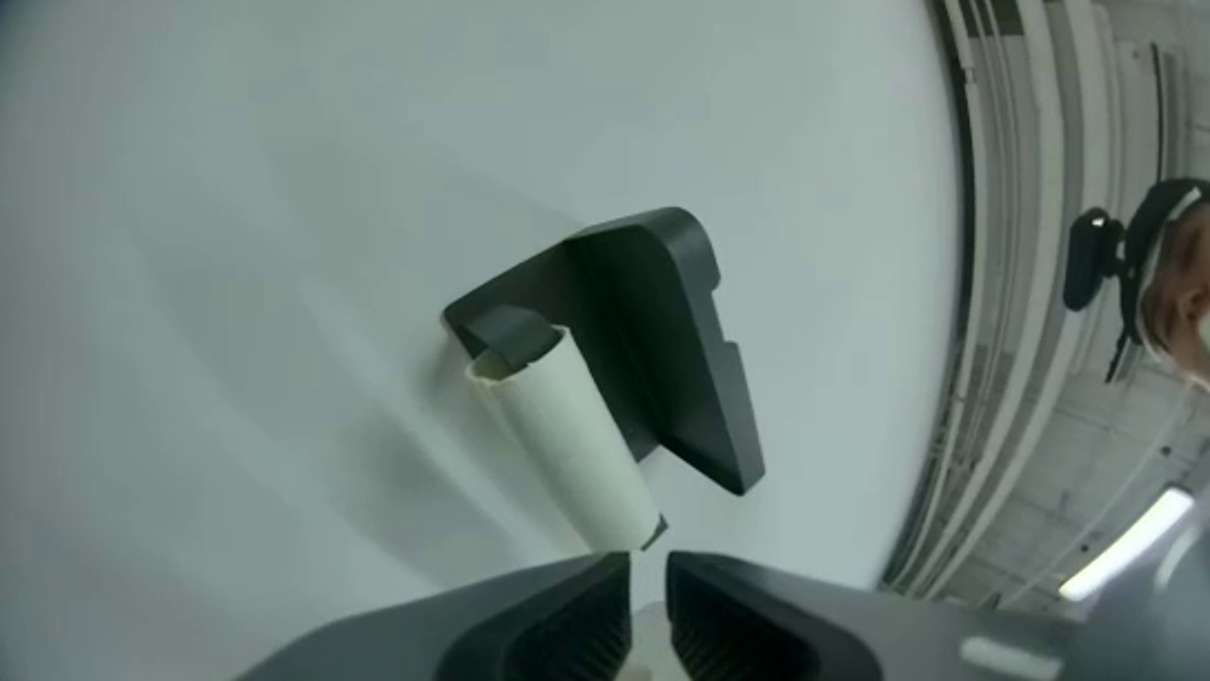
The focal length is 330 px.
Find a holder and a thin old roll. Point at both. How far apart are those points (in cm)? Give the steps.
Holder: at (650, 341), depth ≈ 17.6 cm
Thin old roll: at (570, 437), depth ≈ 11.1 cm
Gap in the image plane ≈ 5.0 cm
Depth gap = 17.6 − 11.1 = 6.5 cm
Total distance = √(gap in the image plane² + depth gap²) = √(5.0² + 6.5²) = 8.2 cm
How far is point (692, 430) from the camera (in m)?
0.202
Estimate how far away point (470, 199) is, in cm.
14.6
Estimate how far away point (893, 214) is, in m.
0.387
